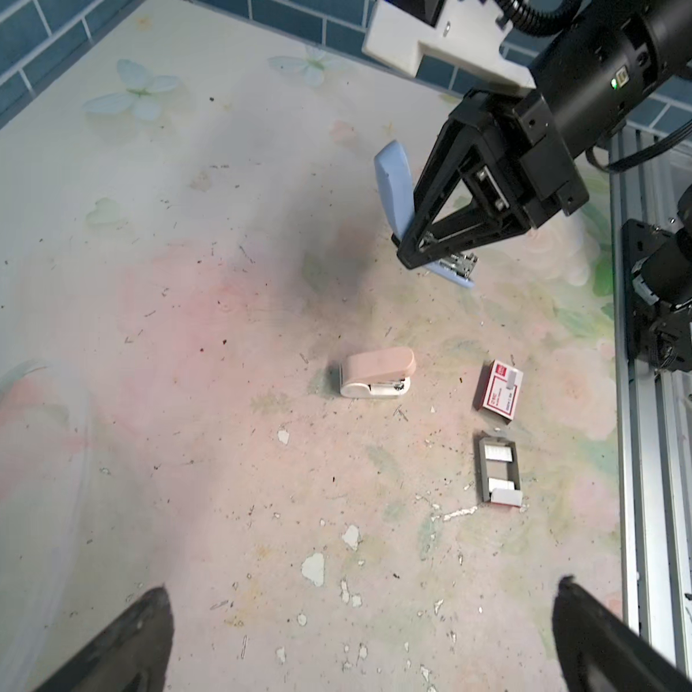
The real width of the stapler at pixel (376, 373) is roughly 0.062 meters.
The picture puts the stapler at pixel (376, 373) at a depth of 0.322 meters.
